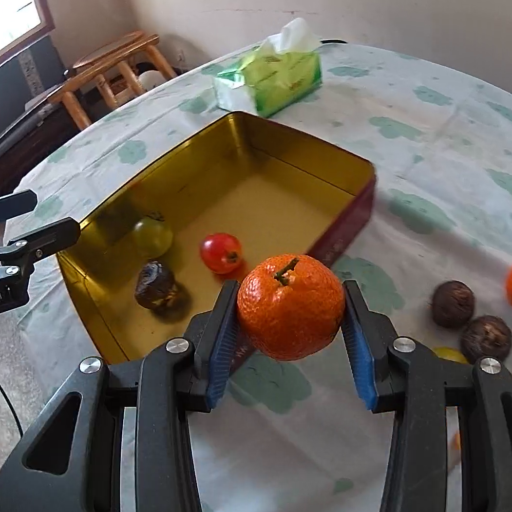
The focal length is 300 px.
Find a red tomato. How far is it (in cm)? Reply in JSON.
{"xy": [219, 251], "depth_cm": 21.7}
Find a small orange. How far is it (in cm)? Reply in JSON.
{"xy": [290, 299], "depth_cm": 9.4}
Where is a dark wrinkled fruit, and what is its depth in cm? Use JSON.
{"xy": [487, 336], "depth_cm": 15.0}
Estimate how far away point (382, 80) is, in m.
0.433
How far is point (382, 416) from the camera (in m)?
0.149
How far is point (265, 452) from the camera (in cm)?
14.1
